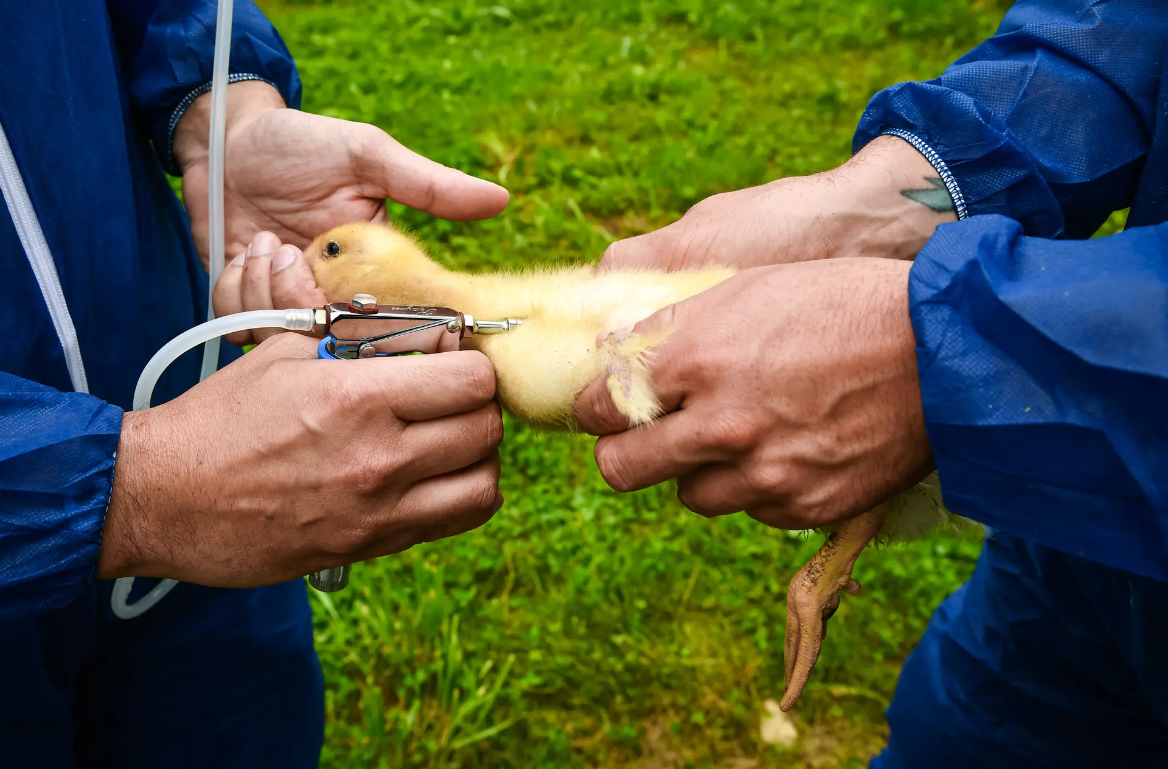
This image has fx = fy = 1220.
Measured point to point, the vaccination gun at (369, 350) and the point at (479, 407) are 4cm apart.
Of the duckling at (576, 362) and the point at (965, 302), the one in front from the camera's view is the point at (965, 302).
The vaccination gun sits 34cm from the camera.
